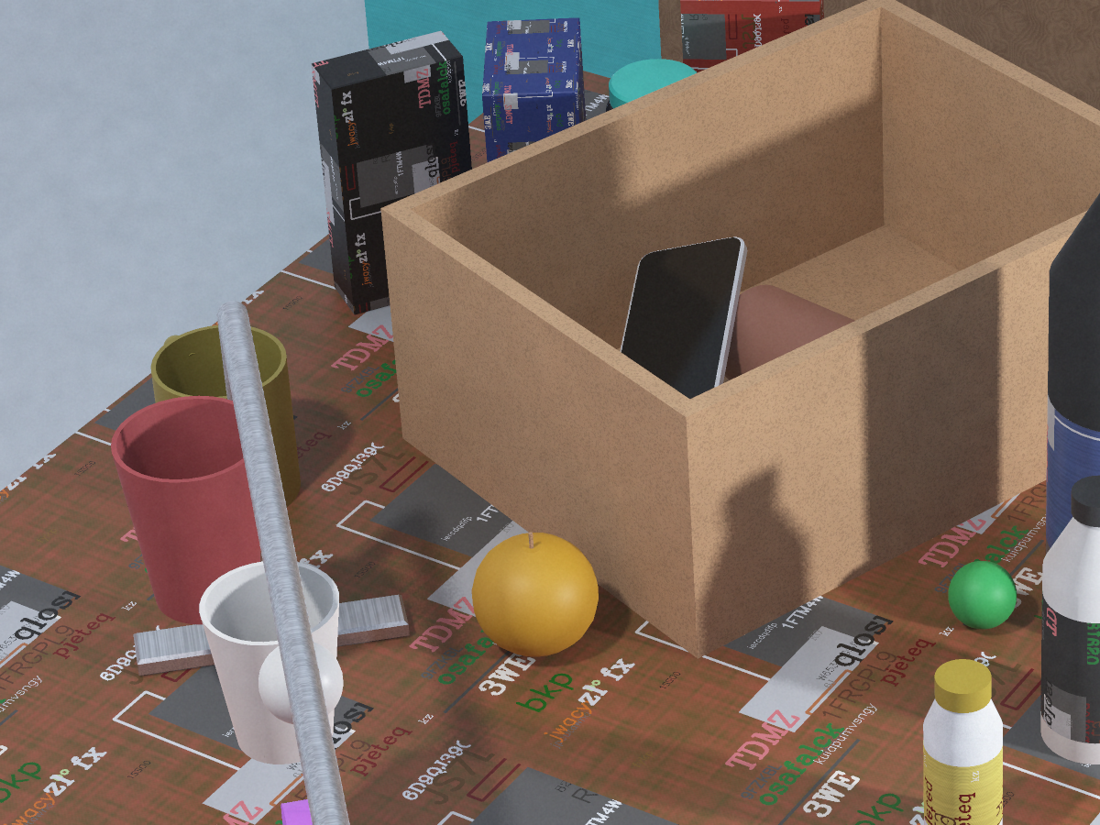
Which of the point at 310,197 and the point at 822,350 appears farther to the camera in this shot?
the point at 310,197

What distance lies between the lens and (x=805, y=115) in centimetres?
265.1

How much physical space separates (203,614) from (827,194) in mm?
729

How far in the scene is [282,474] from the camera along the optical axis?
250.4 cm

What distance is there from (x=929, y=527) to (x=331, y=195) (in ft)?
1.58

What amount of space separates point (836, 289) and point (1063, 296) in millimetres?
456

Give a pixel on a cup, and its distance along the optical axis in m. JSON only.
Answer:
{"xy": [186, 497], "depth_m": 2.233}

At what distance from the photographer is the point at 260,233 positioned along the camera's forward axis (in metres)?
3.95

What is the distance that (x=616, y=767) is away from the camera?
2291mm

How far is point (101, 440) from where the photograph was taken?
259.1 cm

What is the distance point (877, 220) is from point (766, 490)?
443 millimetres

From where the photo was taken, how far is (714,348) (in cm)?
250.3

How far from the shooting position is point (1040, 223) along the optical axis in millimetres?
2598

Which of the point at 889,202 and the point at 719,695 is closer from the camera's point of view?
the point at 719,695

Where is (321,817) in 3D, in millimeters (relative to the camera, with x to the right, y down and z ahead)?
(-106, 188, 1897)

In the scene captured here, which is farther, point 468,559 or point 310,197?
point 310,197

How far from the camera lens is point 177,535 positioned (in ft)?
7.39

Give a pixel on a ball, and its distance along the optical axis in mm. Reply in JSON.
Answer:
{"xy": [982, 595], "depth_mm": 2351}

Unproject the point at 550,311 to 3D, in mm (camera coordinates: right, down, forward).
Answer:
(0, -59, 2372)
